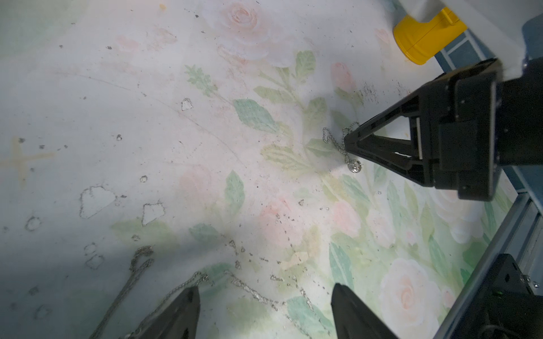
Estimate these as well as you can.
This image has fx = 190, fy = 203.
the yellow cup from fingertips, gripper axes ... 268 mm right; 145 mm up; 331 mm forward
